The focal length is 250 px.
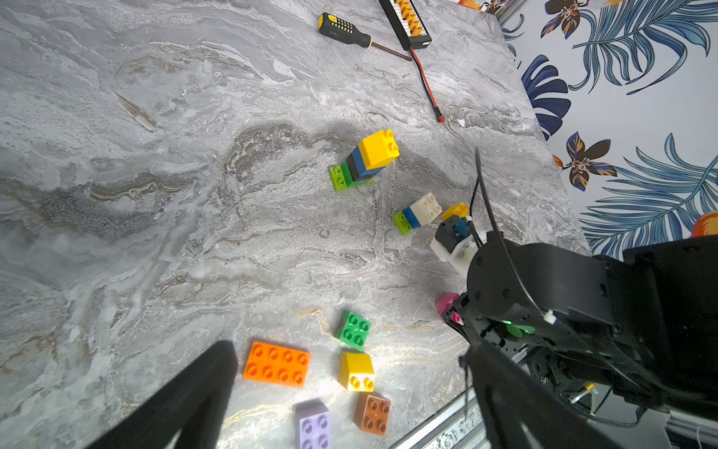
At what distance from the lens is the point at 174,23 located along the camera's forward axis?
0.315m

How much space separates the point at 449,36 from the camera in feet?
1.897

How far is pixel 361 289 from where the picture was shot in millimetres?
329

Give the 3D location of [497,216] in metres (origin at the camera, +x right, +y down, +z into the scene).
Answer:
(0.277, 0.008, 0.483)

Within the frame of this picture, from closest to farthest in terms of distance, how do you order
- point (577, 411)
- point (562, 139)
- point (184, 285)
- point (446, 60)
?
1. point (184, 285)
2. point (577, 411)
3. point (446, 60)
4. point (562, 139)

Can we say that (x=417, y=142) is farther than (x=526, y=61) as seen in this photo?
No

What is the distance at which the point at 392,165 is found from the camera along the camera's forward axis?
1.331ft

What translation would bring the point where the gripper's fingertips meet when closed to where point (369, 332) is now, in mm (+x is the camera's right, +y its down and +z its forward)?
(20, 93, 224)

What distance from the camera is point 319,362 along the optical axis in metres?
0.286

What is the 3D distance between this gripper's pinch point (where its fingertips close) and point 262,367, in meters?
0.207

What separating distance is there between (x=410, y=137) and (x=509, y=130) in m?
0.304

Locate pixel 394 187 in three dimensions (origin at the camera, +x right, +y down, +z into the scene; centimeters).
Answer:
(6.4, -3.7, 39.6)

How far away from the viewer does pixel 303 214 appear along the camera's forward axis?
323 millimetres

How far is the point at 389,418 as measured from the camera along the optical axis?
30.4cm

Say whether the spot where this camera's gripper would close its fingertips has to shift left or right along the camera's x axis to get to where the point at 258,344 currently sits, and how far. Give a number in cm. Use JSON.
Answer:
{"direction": "left", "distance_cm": 9.8}

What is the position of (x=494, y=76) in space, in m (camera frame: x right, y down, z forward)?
(0.349, -0.314, 0.618)

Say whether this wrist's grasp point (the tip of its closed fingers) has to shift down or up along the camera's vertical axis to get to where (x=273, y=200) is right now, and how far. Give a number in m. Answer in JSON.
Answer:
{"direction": "up", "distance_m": 0.064}

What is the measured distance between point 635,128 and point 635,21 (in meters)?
0.206

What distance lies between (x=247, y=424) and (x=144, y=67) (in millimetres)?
378

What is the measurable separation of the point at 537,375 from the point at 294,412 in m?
0.396

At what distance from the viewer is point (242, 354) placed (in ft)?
0.846

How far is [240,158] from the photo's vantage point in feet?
1.007

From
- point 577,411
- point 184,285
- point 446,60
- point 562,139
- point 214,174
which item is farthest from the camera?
point 562,139

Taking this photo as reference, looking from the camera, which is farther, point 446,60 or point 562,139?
point 562,139

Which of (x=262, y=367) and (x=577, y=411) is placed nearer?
(x=262, y=367)

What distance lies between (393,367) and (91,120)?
0.424m

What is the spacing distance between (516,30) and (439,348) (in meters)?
0.833
